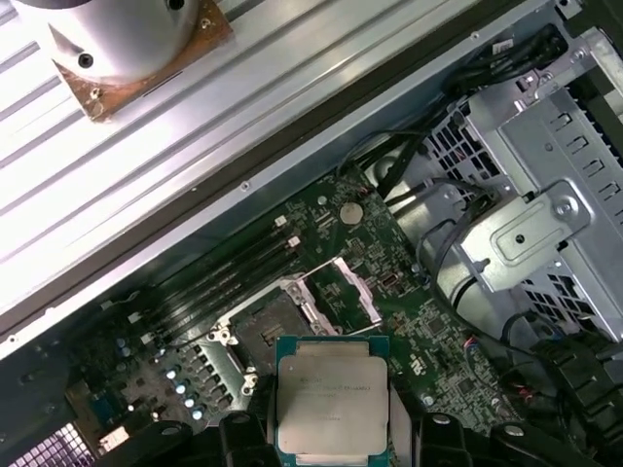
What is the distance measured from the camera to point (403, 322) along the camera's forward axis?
0.336 meters

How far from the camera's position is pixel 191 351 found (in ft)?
1.080

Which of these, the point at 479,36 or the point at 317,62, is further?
the point at 317,62

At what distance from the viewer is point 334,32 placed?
1.206ft

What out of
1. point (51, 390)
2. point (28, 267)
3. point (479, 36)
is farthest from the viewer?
point (28, 267)

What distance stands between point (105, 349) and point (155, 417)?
0.073 m

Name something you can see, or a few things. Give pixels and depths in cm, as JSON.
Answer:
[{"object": "perforated metal drive cage", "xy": [526, 224], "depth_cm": 25.7}, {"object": "cpu", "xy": [332, 410], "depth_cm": 14.8}, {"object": "socket", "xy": [268, 326], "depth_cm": 33.4}]

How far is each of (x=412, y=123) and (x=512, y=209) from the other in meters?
0.123

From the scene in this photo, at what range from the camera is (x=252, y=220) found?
0.334 meters

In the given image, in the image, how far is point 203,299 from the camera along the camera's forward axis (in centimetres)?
33.6

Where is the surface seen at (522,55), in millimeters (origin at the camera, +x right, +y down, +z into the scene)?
(128, -109, 230)

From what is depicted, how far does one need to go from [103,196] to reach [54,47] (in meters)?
0.129

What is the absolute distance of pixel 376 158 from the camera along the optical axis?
35.5cm

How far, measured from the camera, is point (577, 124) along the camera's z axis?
0.847 ft

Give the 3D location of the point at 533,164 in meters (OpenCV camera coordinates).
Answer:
(0.151, -0.049, 0.258)

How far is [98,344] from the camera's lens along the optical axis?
1.104 feet

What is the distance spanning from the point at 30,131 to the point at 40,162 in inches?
1.22

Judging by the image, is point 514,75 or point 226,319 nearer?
point 514,75
